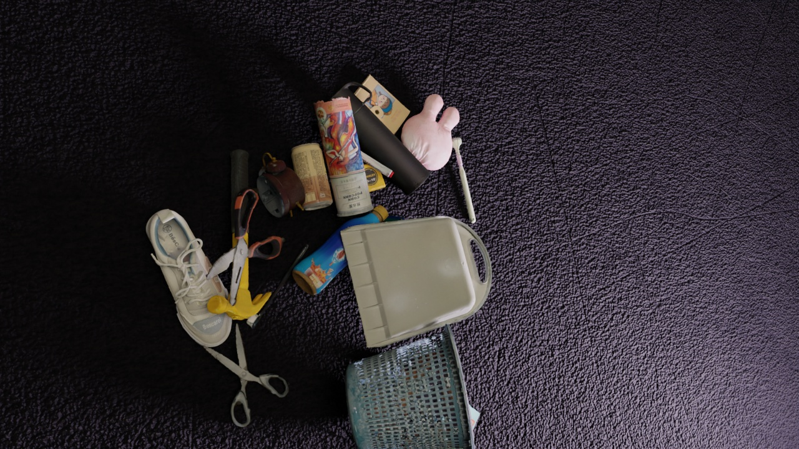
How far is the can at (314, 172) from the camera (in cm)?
106.7
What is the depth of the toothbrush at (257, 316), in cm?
102.9
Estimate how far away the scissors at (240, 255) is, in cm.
95.3
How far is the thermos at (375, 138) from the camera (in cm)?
113.3
